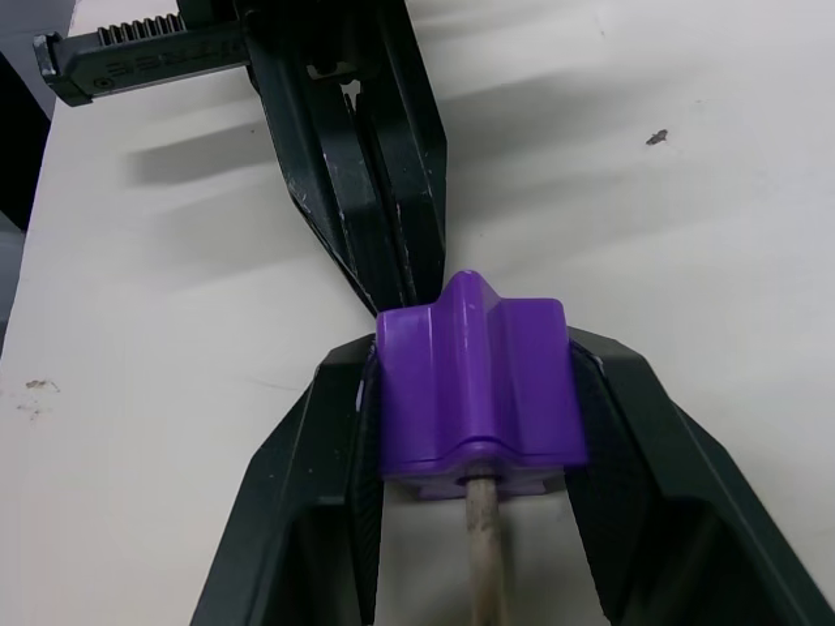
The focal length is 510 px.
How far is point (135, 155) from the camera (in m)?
0.136
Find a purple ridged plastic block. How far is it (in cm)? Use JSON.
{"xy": [479, 401], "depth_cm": 6.9}
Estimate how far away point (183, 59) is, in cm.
11.2
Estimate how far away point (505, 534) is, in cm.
8.7
